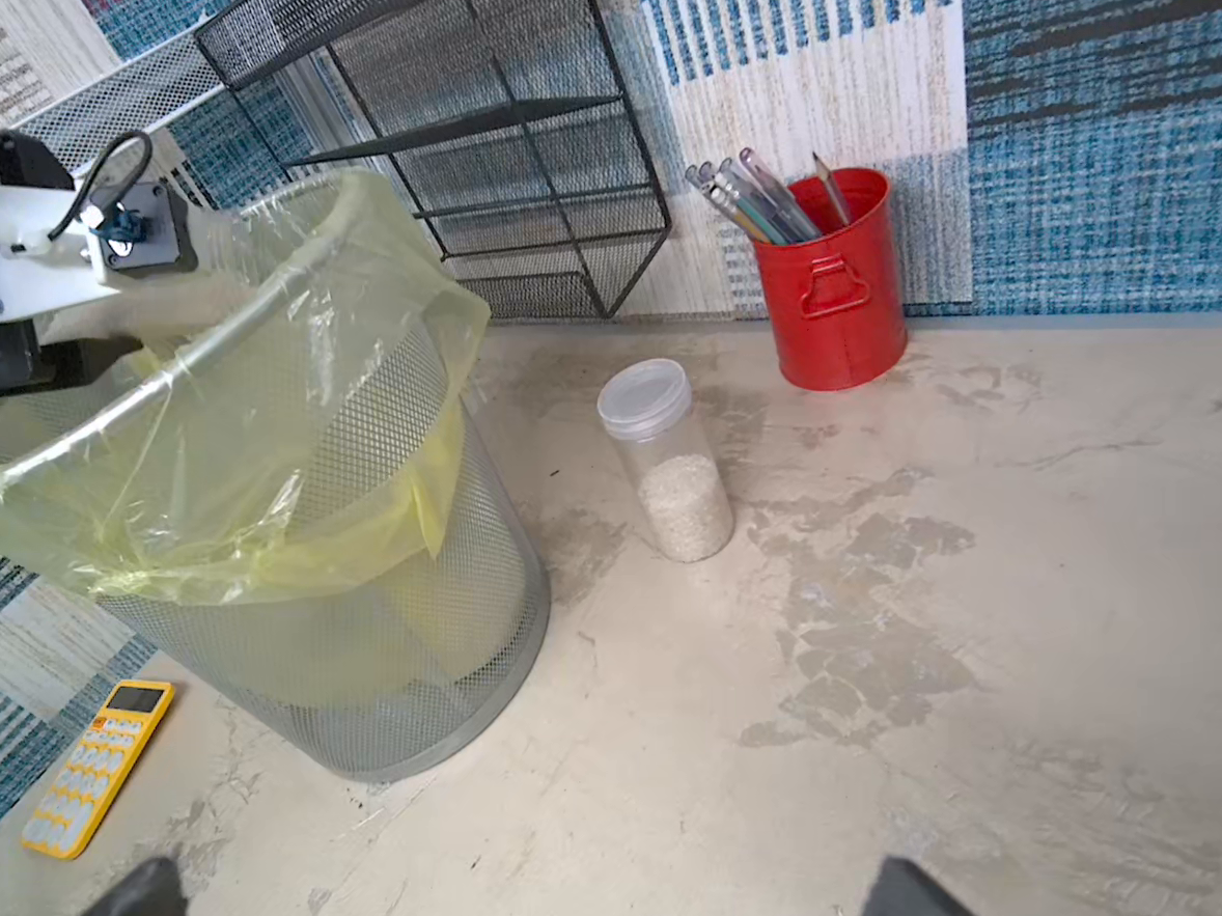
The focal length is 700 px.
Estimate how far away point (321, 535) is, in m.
0.323
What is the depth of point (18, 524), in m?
0.278
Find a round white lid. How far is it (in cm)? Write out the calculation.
Position in the image: (646, 398)
Edges: (603, 421), (687, 379)
Size in the image = √((687 − 603)² + (421 − 379)²) = 94 px
Real size ≈ 5.4 cm
Distance = focal length × real size / size in the image = 700 × 5.4 / 94 = 40.2 cm
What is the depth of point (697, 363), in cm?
62.5
